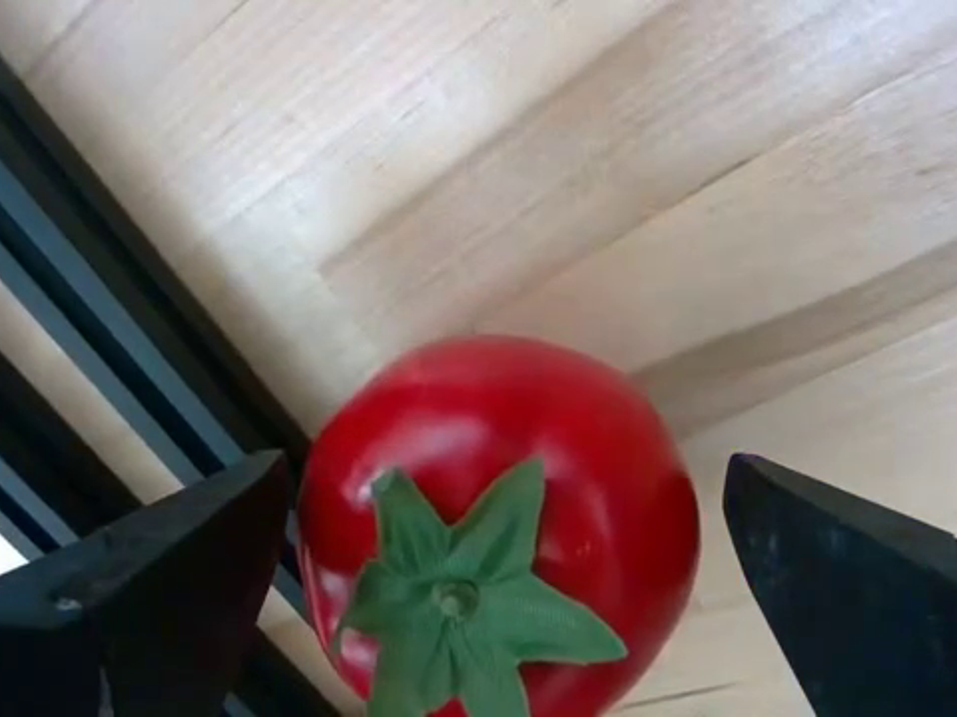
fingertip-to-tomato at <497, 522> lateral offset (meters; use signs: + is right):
-0.004
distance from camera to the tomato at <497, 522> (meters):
0.088
